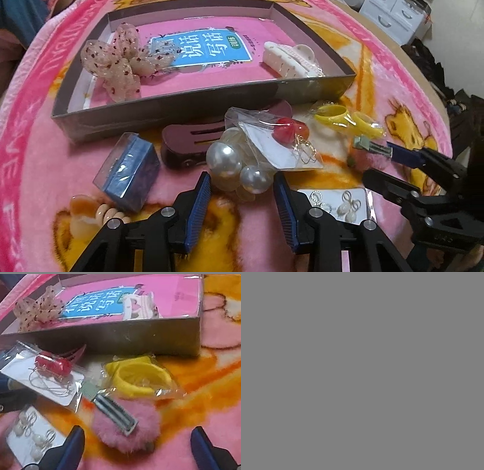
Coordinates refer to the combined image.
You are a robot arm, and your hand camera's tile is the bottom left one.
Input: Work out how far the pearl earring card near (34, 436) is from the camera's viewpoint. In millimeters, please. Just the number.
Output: 136
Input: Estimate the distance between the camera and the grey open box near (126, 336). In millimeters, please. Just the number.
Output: 177
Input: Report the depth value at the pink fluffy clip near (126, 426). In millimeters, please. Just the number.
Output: 104
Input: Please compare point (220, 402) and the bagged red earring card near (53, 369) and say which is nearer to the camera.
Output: point (220, 402)
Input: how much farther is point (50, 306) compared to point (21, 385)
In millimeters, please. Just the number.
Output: 136
